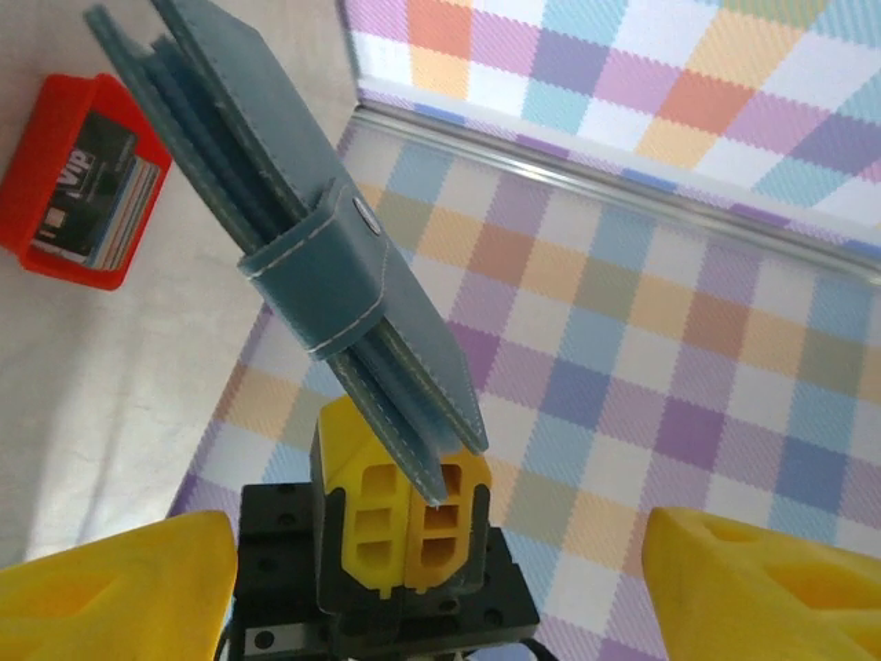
Sideways move to line up with the red tray at (x=69, y=269), please. No need to be exact.
Answer: Left 10 inches.
What is the remaining forward travel for the fingers to reach the red tray at (x=69, y=269)? No need to be exact.
Answer: 11 inches.
